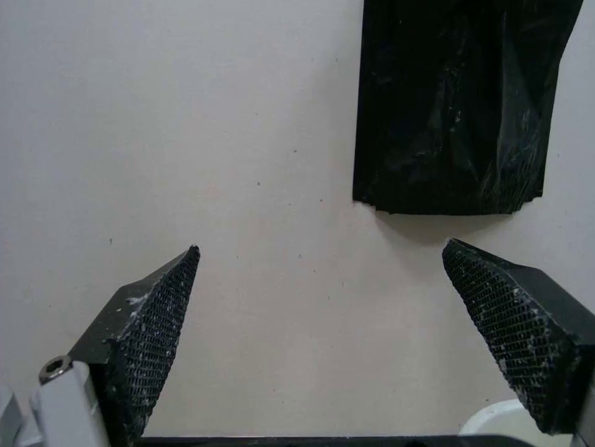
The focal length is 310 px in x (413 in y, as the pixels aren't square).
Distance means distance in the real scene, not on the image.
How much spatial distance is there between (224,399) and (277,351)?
0.413ft

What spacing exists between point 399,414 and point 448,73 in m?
0.465

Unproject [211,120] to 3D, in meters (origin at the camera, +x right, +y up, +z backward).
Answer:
(-0.144, 0.128, -0.507)

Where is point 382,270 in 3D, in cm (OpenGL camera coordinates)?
(15.1, -6.3, -54.4)

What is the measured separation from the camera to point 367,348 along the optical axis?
0.567 m

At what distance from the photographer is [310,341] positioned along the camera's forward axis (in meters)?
0.565

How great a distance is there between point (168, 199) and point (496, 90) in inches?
21.15

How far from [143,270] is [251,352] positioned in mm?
226

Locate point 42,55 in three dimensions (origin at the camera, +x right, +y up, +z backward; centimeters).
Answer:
(-41.8, 20.7, -49.4)

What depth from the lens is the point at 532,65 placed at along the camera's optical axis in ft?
1.483

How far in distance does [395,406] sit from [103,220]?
59.8 centimetres

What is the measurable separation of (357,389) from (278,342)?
0.546 ft

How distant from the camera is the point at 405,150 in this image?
480mm

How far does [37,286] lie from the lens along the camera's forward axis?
1.802 feet

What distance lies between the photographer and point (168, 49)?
0.490m

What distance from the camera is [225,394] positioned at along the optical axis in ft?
1.901

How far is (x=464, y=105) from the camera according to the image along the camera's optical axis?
0.444 metres

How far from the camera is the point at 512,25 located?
0.426 m
